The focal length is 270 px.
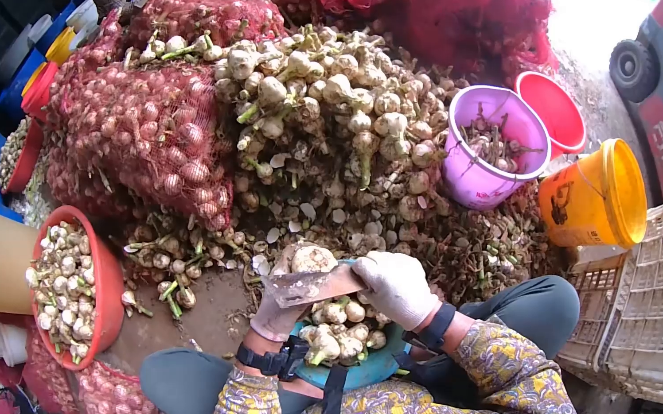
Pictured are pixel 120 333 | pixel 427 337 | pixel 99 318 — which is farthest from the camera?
pixel 120 333

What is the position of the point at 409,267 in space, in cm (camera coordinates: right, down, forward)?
(10.5, 8.2, 35.1)

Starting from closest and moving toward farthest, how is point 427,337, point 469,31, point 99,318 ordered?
point 427,337, point 99,318, point 469,31

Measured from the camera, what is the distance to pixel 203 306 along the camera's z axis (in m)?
0.691

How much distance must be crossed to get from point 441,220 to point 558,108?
60.4 cm

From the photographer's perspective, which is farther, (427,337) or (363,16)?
(363,16)

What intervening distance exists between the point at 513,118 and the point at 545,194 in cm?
26.7

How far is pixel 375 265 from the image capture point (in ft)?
1.095

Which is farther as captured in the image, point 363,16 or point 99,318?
point 363,16

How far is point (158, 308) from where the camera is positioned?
0.694 metres

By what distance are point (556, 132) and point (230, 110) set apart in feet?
3.265

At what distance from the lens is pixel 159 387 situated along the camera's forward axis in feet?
1.136

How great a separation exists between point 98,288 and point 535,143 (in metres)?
1.230

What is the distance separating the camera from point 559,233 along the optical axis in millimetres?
581

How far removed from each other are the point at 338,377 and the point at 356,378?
20.4 cm

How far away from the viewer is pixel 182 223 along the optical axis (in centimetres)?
64.4

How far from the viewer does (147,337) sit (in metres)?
0.667

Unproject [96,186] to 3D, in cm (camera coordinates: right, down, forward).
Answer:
(-75.5, -6.9, 62.8)

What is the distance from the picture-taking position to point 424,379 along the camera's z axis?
1.208 ft

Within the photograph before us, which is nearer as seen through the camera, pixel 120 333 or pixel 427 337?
pixel 427 337

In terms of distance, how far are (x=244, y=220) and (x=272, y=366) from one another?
1.631 ft

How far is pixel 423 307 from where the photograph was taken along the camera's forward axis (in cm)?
32.3

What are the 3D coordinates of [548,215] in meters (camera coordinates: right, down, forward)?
(0.639, 0.023, 0.614)
